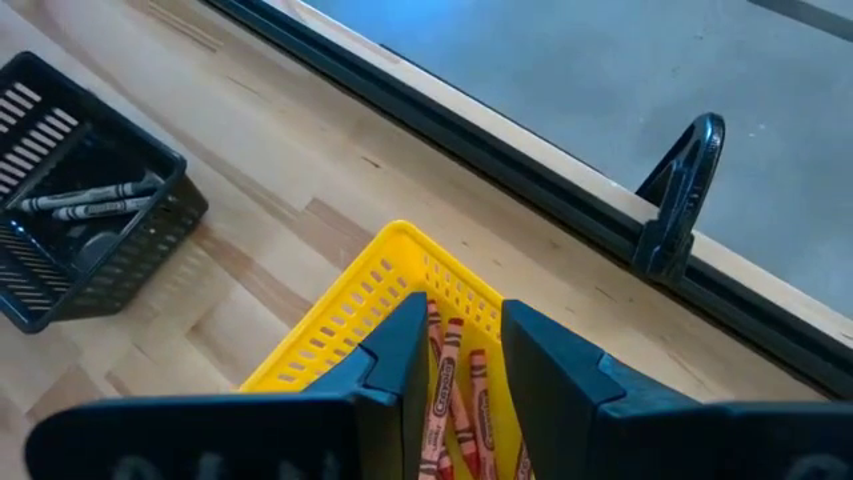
Query: Which should be considered farther from the gripper's fingertips, the red crayon at pixel [463, 427] or the black bin at pixel [60, 247]?
Result: the black bin
Query: Against the black bin at pixel [60, 247], is the yellow bin at pixel [404, 266] positioned right or left in this shot?
Result: right
Query: Is the tool center point of the end effector to the right of the orange-red crayon at pixel [477, 354]? Yes or no?
Result: no
Query: Down or up in the picture: which way must the red crayon at pixel [463, 427] go to end up at the orange-red crayon at pixel [477, 354]?
Result: up
Query: quick one: in the image, would the red crayon at pixel [463, 427] go down or up to get to the yellow bin at pixel [404, 266]?
Result: up
